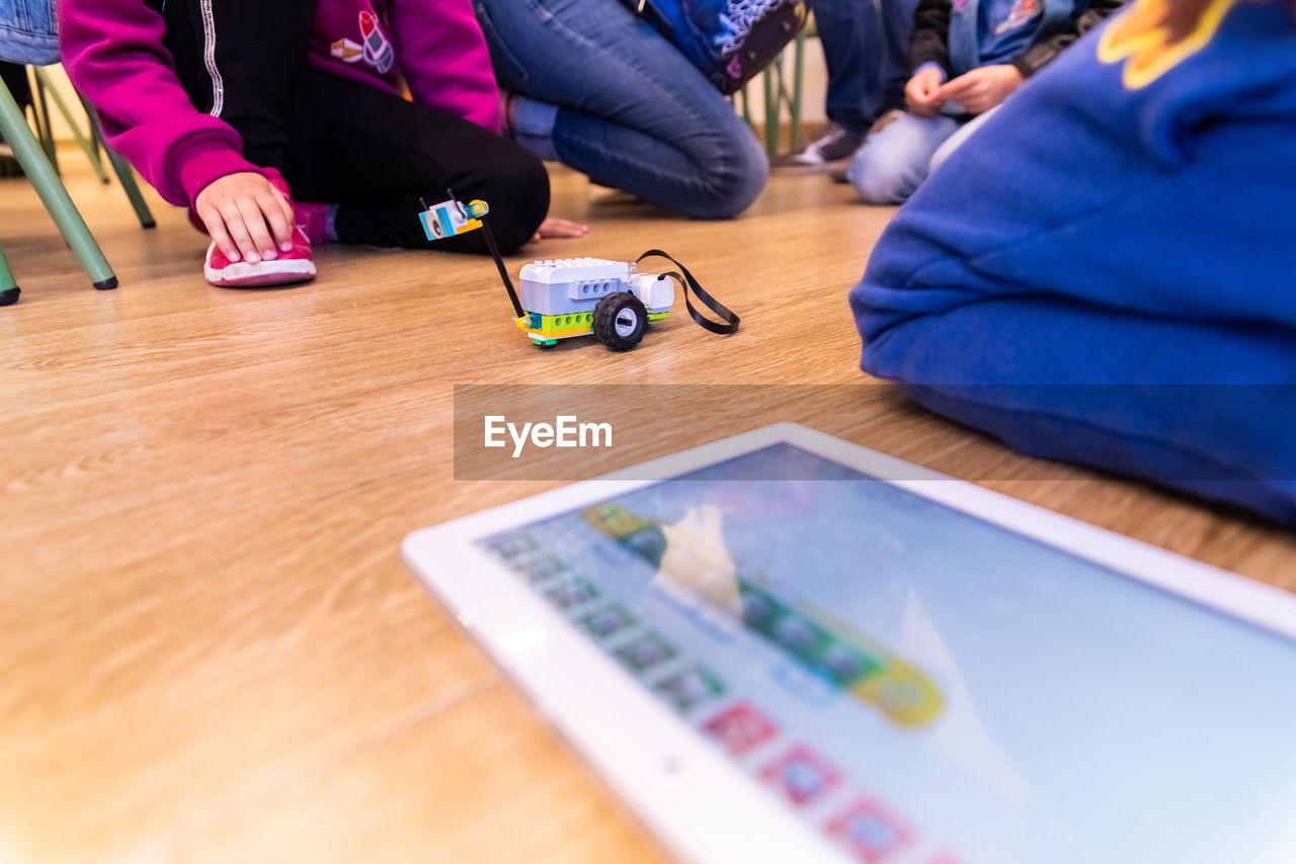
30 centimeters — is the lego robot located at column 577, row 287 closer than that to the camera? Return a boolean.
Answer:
False
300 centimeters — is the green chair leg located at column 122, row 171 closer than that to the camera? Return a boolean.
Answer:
True
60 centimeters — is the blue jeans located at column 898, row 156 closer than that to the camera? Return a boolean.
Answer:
False
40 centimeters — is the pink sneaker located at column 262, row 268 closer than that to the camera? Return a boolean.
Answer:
False
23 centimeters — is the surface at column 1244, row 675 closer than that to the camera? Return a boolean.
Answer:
False
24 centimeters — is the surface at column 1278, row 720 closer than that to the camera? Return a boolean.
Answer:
False
